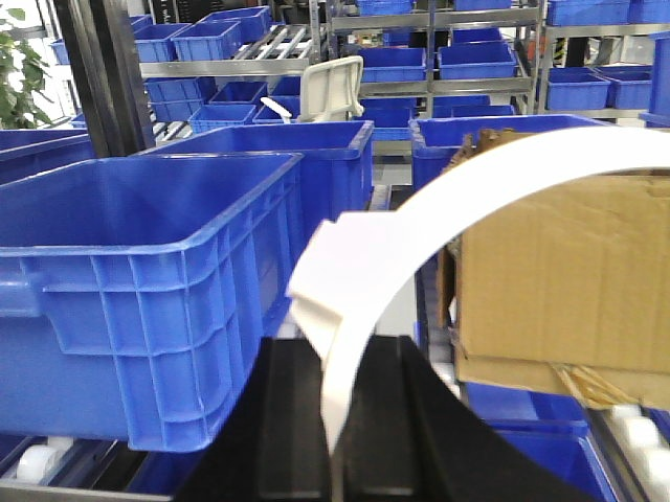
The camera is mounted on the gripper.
Q: camera to the surface at <62, 332> distance pls
A: About 372 millimeters.
Q: What's the z-distance of the surface at <149, 211> from the camera?
A: About 775 millimeters.
Q: What is the distance between the surface at <272, 457> and the blocky white fitting near <325, 278>, measured point to point?
A: About 36 millimeters.
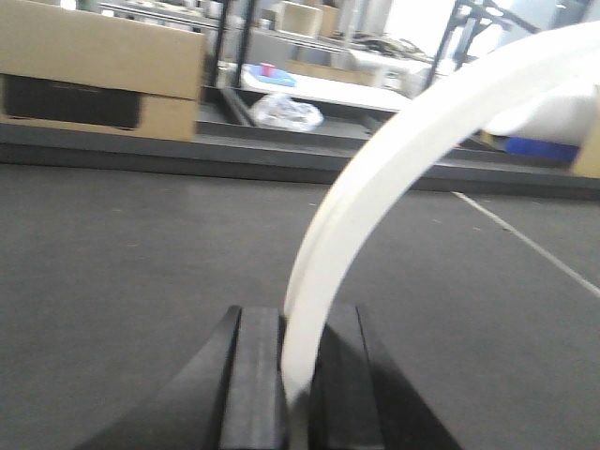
Q: camera to the cardboard box near <95, 85> distance pls
A: About 877 millimeters.
Q: What's the z-distance of the PVC pipe near <375, 177> from the camera?
A: About 97 millimeters.
Q: What is the distance between the PVC pipe near <375, 177> and the crumpled plastic bag near <286, 112>, measured point to point?
A: About 1755 millimeters.
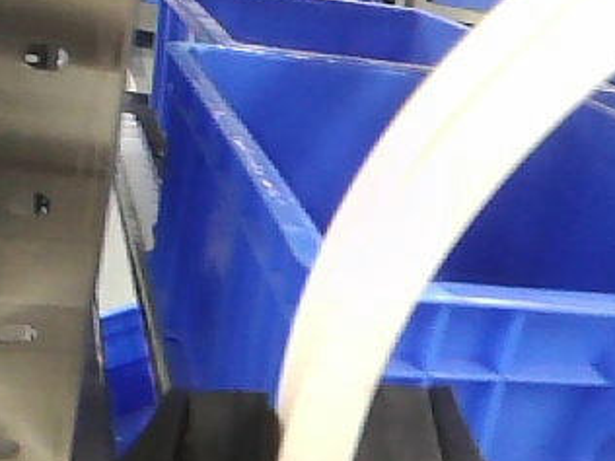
Q: camera to the slim white curved PVC pipe near <362, 251> distance pls
A: About 107 millimeters.
Q: What's the z-distance of the surface at <37, 248> from the camera?
A: About 302 millimeters.
Q: What is the distance between the slim white curved PVC pipe near <362, 251> and the surface at <423, 442>, measured point to point?
A: About 21 millimeters.
